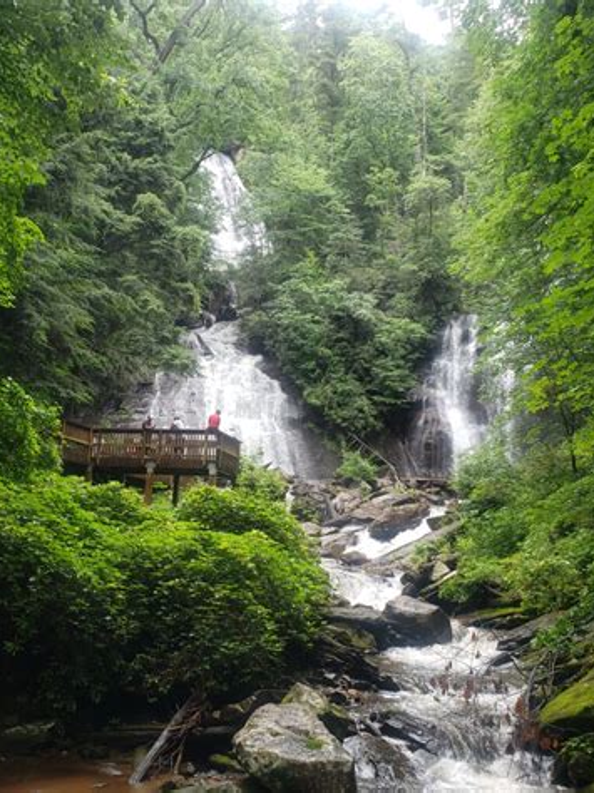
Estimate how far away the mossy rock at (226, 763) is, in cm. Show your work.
Edge pixels: (209, 761), (243, 769)
Real size: about 34.4 cm
Apparent size = sqrt((243 - 209)^2 + (769 - 761)^2) = 35 px
Focal length: about 660 px
Distance = focal length * real size / apparent size = 660 * 34.4 / 35 = 648.7 cm
